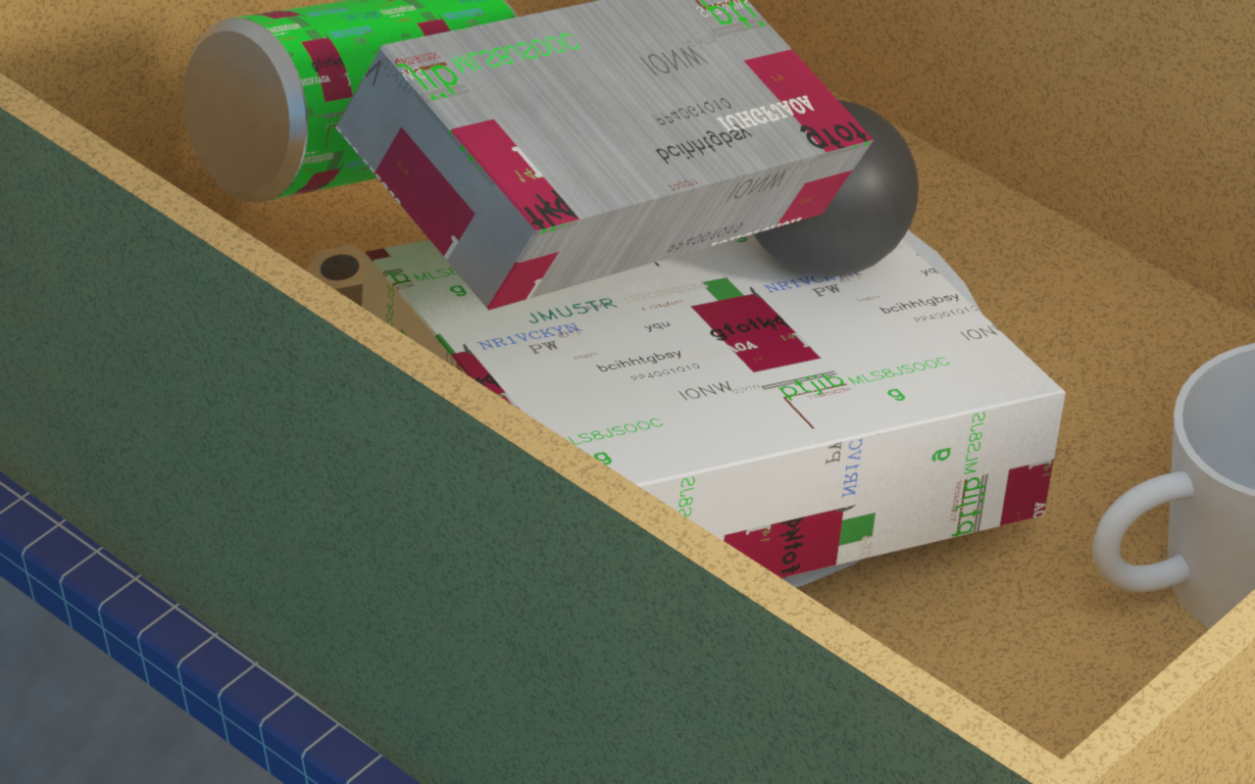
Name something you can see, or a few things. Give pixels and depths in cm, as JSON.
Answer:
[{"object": "box", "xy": [599, 139], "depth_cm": 123.2}]

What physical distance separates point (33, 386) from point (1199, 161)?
461mm

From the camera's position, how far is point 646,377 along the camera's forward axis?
4.294 feet

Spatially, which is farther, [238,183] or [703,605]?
[238,183]

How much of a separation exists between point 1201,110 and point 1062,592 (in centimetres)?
20.2

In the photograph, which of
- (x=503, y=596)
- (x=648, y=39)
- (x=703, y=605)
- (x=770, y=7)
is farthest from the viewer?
(x=770, y=7)

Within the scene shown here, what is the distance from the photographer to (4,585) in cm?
189.0

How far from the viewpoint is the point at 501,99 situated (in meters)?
1.22

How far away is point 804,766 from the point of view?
1.10m

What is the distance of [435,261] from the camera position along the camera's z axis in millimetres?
1366

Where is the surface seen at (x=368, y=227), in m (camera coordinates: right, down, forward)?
(-0.110, -0.069, 1.541)

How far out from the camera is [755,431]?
128.5 cm

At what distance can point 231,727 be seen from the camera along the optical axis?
1364 millimetres

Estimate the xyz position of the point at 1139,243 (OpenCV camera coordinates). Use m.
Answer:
(0.209, -0.061, 1.488)

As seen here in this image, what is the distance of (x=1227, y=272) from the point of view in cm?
145.8

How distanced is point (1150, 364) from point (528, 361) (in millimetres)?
278

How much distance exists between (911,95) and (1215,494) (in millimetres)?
313

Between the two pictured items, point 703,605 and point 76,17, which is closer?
point 703,605
